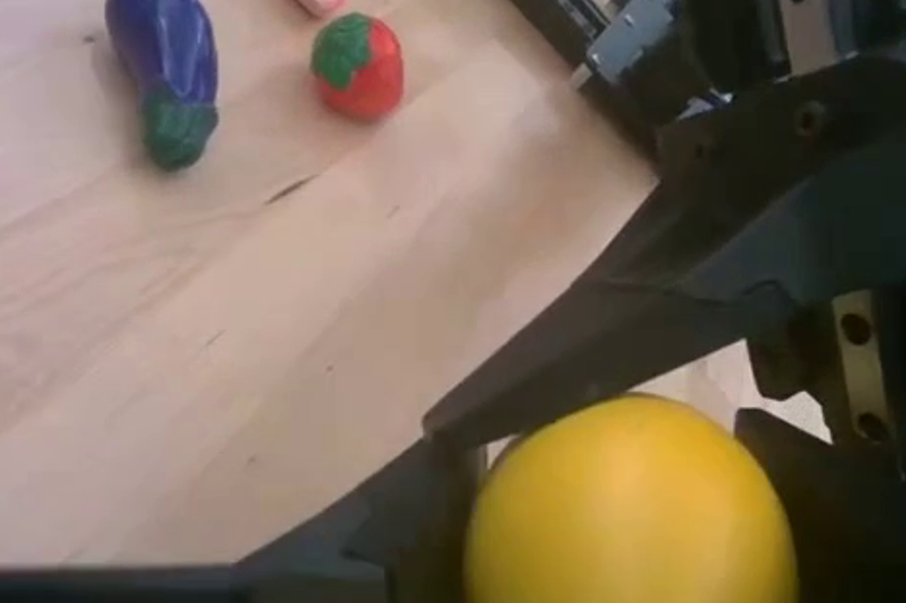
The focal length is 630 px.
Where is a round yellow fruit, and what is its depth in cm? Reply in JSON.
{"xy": [631, 576], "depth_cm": 7.2}
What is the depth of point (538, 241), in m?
0.375
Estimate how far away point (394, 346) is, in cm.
27.8
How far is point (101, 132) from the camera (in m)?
0.231
